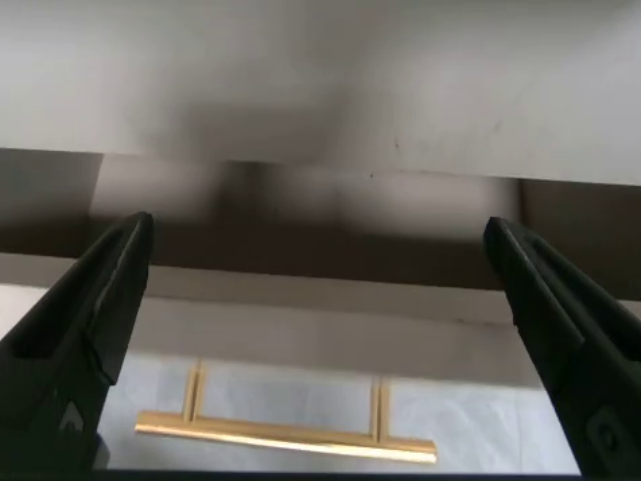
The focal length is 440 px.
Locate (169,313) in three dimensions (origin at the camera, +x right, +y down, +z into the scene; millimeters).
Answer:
(-55, 26, 155)

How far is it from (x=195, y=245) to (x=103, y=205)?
7.7cm

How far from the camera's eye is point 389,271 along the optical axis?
312 mm

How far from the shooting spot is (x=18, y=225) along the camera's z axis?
0.243 m

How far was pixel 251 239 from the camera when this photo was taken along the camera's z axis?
325 millimetres

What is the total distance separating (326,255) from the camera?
31.9 cm

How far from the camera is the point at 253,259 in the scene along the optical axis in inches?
12.64

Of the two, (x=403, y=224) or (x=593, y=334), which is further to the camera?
(x=403, y=224)

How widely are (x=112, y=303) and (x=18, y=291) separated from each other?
0.084m

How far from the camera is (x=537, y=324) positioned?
10.2 cm

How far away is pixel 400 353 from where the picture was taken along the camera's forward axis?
146 millimetres

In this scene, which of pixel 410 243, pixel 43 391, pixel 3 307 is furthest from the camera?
pixel 410 243

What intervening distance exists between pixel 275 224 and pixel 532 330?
241 mm

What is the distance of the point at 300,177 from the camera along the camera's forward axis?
33.5 centimetres

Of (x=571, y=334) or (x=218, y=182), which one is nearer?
(x=571, y=334)

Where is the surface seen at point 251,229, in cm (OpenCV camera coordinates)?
(-5.2, -0.8, 32.7)

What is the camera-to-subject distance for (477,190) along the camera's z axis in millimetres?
320

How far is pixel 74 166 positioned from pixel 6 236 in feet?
0.257

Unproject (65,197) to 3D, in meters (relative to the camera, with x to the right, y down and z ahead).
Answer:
(-0.172, -0.029, 0.284)

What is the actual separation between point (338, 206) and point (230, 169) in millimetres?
89

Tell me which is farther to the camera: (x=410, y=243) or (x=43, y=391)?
(x=410, y=243)

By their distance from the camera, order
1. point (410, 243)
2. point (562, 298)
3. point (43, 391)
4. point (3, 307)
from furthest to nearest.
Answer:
1. point (410, 243)
2. point (3, 307)
3. point (562, 298)
4. point (43, 391)

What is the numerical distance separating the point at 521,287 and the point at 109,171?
31.0 cm
